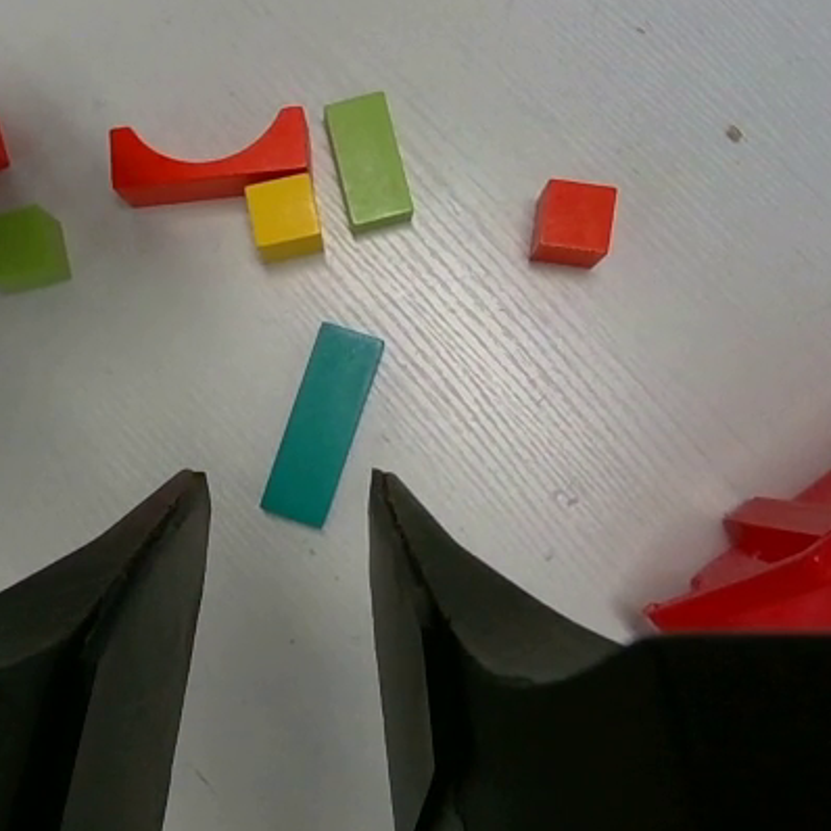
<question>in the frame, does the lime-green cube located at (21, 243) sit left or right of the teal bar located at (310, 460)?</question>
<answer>left</answer>
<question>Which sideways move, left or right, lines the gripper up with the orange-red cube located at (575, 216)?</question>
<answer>right</answer>
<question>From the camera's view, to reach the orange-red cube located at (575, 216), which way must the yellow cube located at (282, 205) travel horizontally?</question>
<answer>right</answer>
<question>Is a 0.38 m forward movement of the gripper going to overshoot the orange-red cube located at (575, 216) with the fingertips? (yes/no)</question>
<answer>yes</answer>
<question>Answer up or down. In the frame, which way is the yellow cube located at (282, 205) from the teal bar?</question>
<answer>up</answer>
